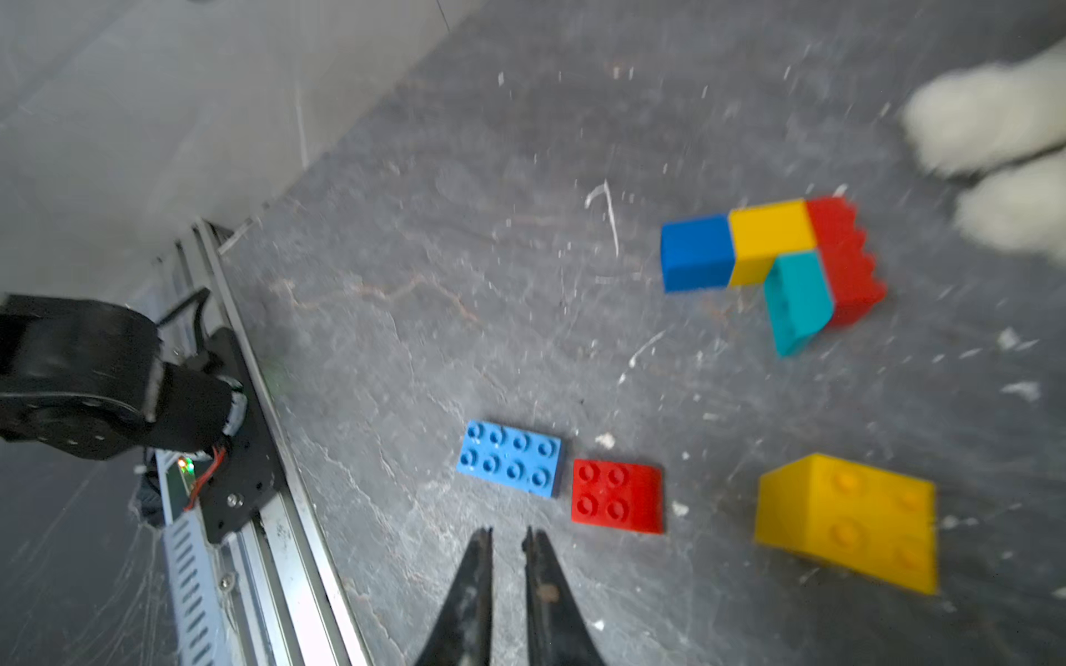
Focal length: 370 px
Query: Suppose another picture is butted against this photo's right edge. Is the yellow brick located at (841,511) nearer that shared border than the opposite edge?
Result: yes
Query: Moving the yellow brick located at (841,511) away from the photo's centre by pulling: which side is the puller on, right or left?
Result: right
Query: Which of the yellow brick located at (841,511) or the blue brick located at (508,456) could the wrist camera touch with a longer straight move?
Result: the blue brick
